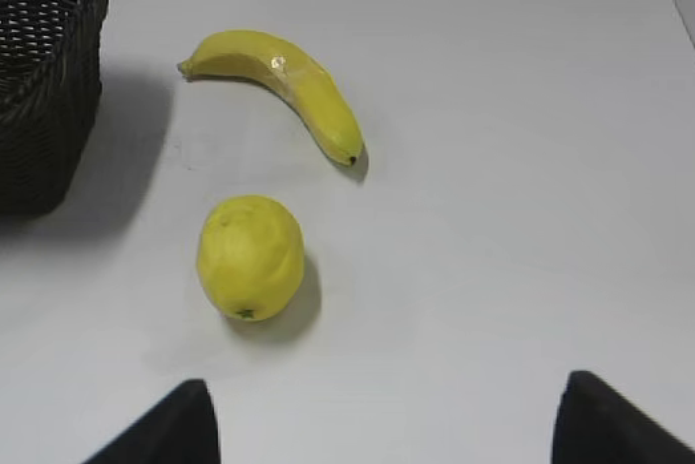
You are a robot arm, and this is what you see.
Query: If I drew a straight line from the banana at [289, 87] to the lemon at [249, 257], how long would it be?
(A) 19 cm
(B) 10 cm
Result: (A) 19 cm
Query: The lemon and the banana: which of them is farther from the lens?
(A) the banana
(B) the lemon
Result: (A) the banana
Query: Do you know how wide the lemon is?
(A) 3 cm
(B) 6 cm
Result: (B) 6 cm
